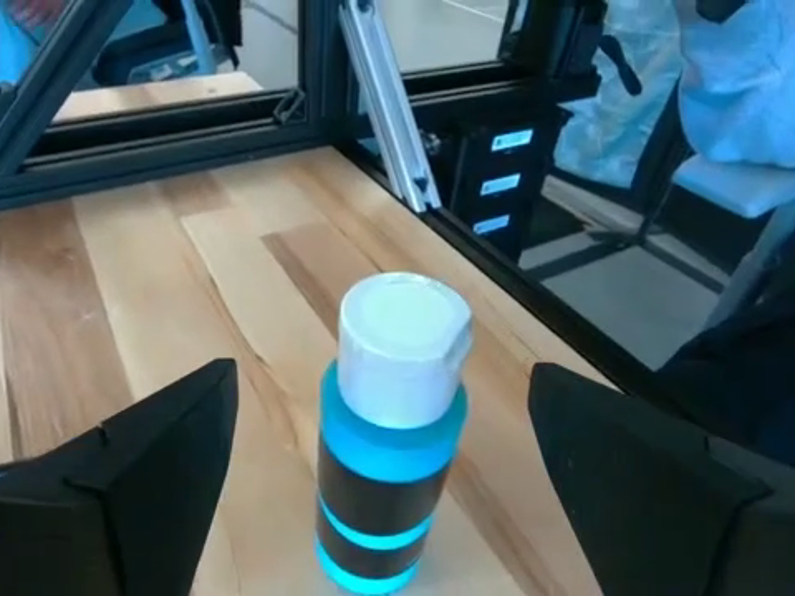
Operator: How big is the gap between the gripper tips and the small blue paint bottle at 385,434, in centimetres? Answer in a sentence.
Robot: The gap from the gripper tips to the small blue paint bottle at 385,434 is around 1.0 centimetres.
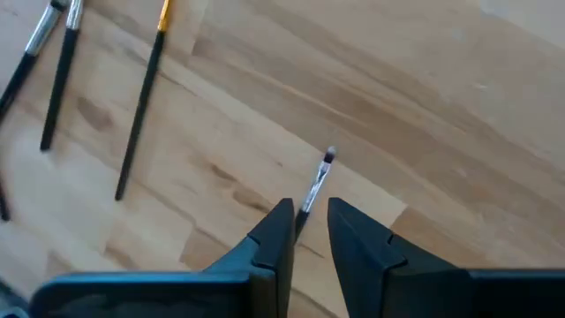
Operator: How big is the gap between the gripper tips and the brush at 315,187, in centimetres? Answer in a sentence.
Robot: The gap from the gripper tips to the brush at 315,187 is around 4.8 centimetres.
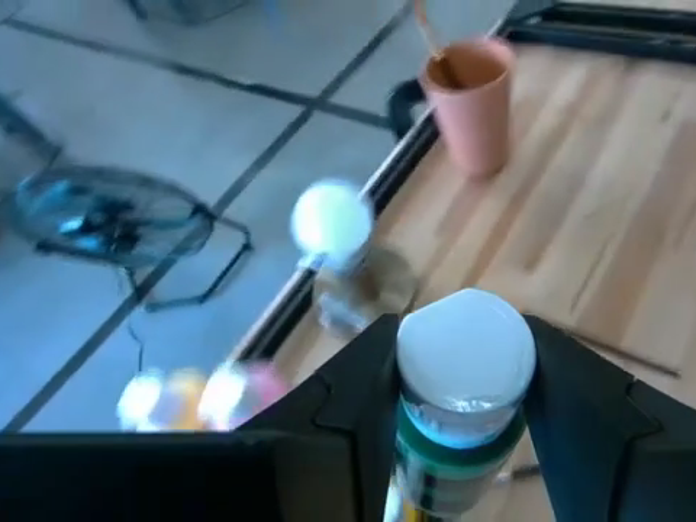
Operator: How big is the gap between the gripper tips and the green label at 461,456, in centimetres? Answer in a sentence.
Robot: The gap from the gripper tips to the green label at 461,456 is around 2.4 centimetres.
